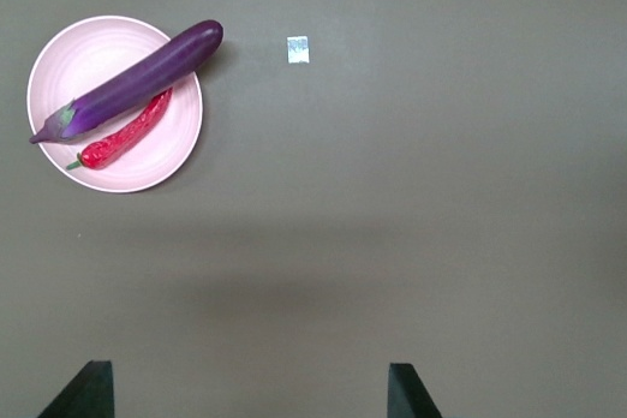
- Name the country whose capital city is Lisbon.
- Portugal
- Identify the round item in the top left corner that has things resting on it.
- It is a pink plate.
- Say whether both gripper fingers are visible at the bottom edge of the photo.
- Yes, both are visible.
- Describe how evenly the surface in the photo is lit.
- The lighting is soft but slightly uneven, with faint dark smudges of shadow across the surface.
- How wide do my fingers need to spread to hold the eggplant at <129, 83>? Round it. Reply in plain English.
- 4 centimetres or so.
